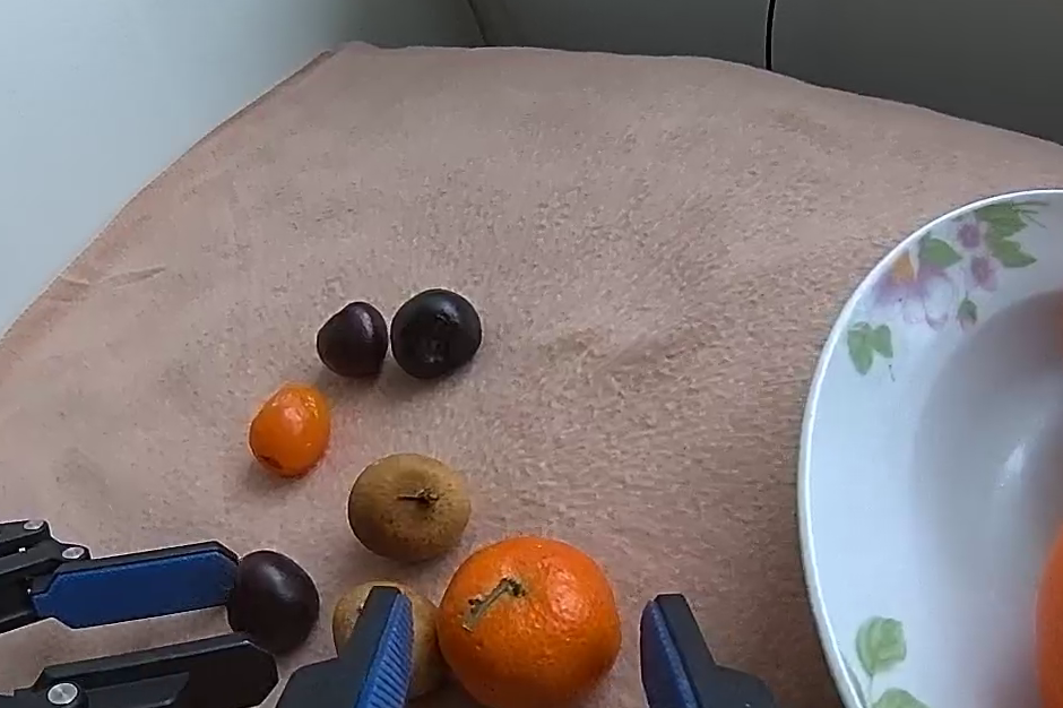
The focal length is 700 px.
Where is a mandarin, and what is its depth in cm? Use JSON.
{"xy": [529, 626], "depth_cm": 12.6}
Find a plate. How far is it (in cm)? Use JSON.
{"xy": [889, 445], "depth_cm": 13.1}
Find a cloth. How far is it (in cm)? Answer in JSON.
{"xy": [629, 230], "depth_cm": 22.3}
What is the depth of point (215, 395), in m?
0.24
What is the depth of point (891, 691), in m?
0.10
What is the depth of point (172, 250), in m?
0.32
